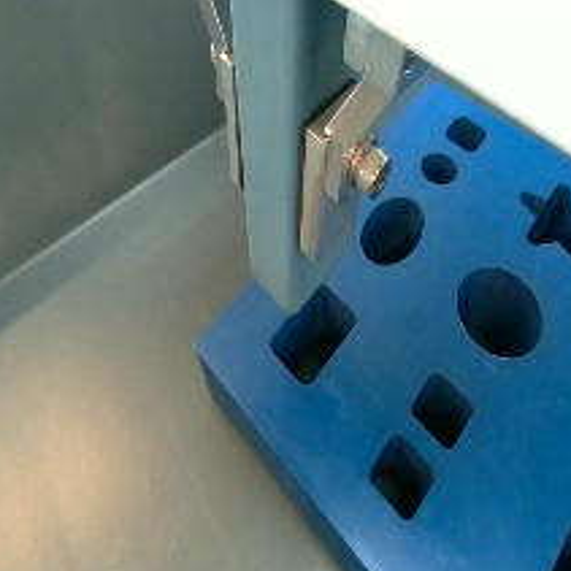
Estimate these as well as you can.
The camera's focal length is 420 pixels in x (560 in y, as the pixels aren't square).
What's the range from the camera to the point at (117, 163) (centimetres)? About 33.3 cm
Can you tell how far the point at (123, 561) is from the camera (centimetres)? About 22.9 cm
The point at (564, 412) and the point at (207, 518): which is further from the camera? The point at (207, 518)
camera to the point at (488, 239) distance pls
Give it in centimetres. About 24.9 cm
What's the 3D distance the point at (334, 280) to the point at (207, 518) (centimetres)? About 12.4 cm
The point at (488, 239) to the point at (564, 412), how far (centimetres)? About 8.0 cm
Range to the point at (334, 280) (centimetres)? About 24.2 cm
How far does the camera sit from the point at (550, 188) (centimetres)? About 26.3 cm
